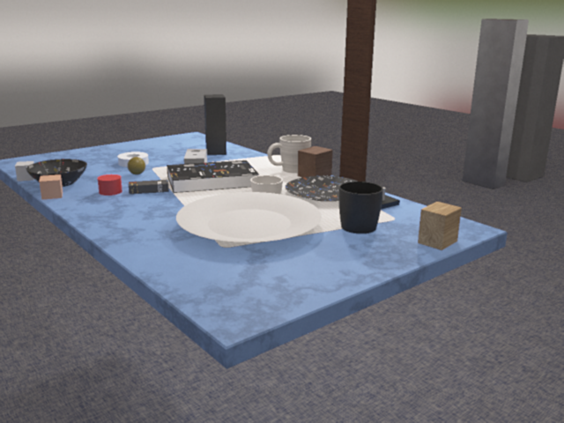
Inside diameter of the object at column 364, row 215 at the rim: 7 cm
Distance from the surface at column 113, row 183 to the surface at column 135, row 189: 4 cm
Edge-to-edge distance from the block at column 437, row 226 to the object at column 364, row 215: 7 cm
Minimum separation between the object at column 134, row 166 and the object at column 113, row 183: 9 cm
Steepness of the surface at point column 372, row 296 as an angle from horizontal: 90°
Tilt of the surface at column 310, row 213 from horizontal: 18°
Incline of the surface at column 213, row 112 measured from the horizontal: 90°
